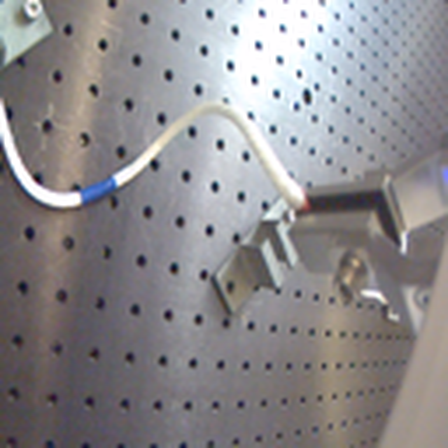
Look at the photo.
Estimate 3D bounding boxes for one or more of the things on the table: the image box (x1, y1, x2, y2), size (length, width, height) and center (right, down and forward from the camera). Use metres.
1. metal bracket: [214, 200, 298, 312], [0.079, 0.044, 0.030], [0.032, 0.019, 0.283] m

